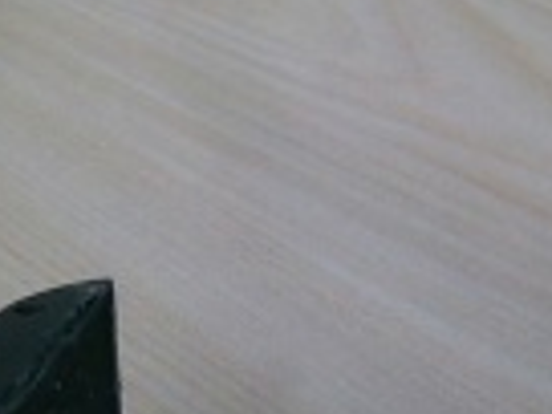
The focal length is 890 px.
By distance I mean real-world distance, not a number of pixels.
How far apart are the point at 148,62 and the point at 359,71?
1.77 inches

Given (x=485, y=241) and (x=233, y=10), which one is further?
(x=233, y=10)

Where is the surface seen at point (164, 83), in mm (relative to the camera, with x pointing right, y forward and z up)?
(-23, 189, 26)

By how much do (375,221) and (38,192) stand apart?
0.215 ft

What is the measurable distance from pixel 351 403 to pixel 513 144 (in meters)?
0.063

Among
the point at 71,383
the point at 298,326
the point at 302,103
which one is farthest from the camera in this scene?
the point at 302,103

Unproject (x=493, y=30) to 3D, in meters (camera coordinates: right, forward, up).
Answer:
(0.047, 0.189, 0.038)

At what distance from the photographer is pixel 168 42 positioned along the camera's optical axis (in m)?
0.196

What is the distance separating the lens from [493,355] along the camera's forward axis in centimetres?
14.6

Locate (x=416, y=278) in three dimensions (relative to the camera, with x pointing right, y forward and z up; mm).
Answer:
(25, 157, -13)

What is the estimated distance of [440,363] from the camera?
0.482 feet

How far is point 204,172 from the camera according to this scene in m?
0.175

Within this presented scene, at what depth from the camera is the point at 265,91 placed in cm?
18.5

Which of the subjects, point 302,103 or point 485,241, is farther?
point 302,103

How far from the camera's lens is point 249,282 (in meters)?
0.160

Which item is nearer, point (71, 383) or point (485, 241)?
point (71, 383)

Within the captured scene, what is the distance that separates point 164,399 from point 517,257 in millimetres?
67

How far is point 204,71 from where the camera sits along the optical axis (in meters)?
0.190

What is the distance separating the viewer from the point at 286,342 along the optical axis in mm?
152

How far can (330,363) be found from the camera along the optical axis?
0.149 m

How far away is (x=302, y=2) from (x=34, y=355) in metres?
0.138

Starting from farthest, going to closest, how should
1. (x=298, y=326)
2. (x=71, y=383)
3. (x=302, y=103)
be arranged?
(x=302, y=103) → (x=298, y=326) → (x=71, y=383)

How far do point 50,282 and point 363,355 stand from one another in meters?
0.059
